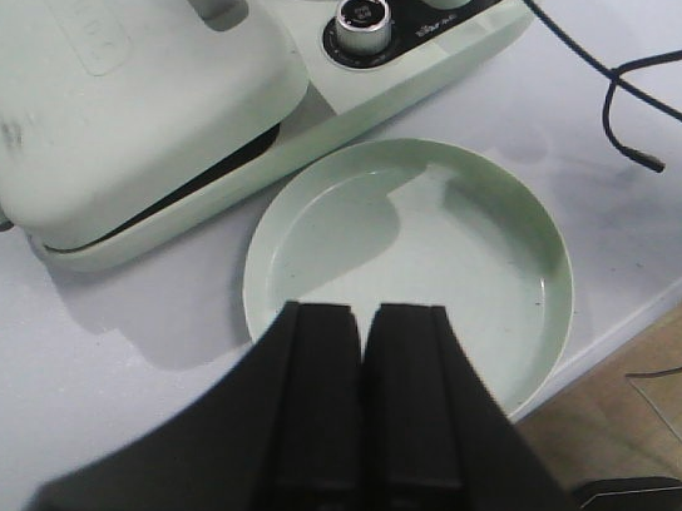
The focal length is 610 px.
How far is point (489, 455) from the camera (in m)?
0.075
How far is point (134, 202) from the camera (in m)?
0.305
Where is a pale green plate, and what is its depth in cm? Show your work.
Location: (391, 221)
Edge pixels: (264, 215), (571, 306)
Apparent size = √((571 - 264)² + (306 - 215)²) = 320 px
True size ≈ 18.1 cm
Depth = focal length · true size / apparent size = 610 · 18.1 / 320 = 34.5 cm
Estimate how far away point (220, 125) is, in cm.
30.0
